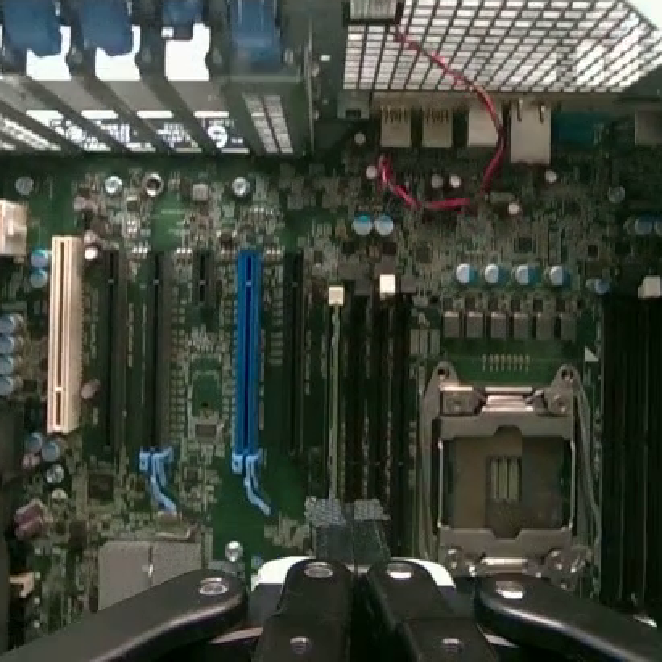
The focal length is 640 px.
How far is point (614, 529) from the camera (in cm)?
28.4
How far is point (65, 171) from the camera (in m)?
0.295
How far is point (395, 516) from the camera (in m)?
0.285
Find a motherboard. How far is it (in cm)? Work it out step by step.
Pixel: (310, 351)
Opposite edges: (11, 398), (604, 349)
Span in the image = sqrt((604 - 11)^2 + (398 - 349)^2) = 595 px
Actual span: about 27.4 cm
Depth = focal length * actual span / span in the image = 640 * 27.4 / 595 = 29.5 cm
